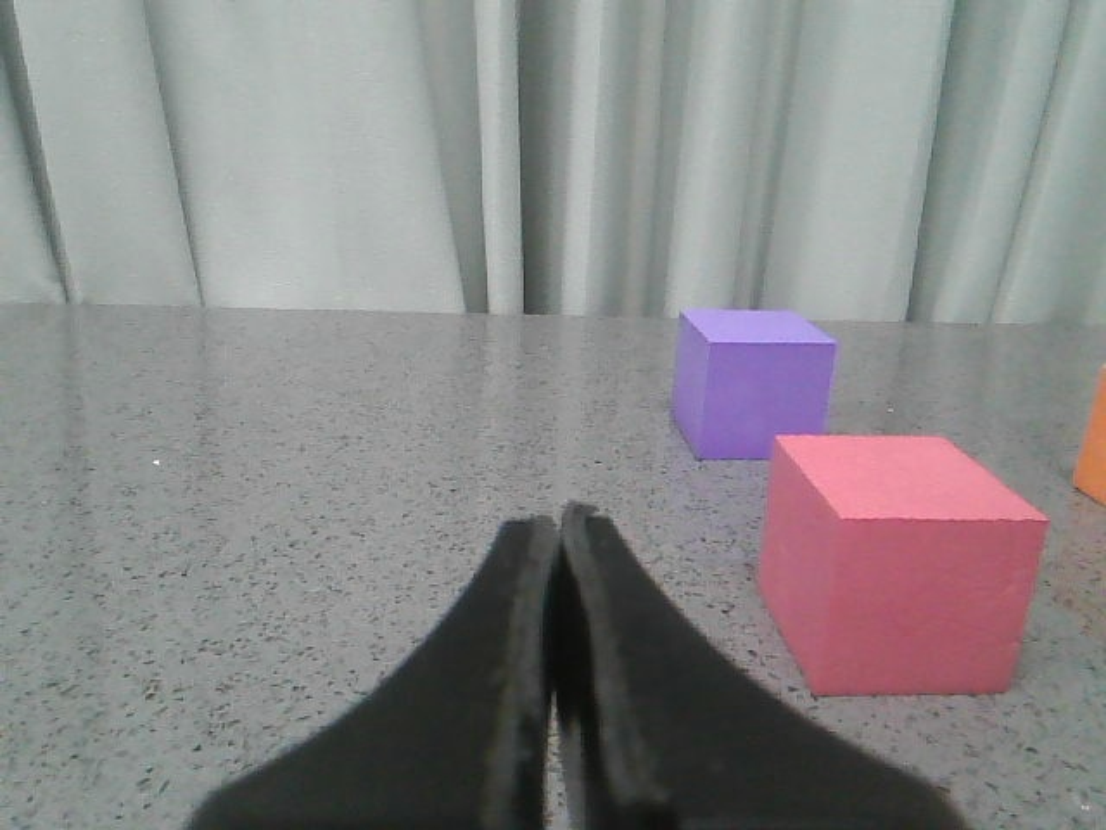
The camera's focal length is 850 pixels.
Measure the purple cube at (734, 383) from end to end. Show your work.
Actual size ≈ 8.1 cm
Edge pixels: (674, 383), (830, 383)
Size in pixels = 830 - 674 = 156 px
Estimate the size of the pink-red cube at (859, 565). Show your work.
Actual size ≈ 8.5 cm
Edge pixels: (761, 565), (1037, 565)
Size in pixels = 1037 - 761 = 276 px
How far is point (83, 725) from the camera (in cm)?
23.1
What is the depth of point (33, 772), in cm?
21.4
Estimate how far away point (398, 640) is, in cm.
26.9
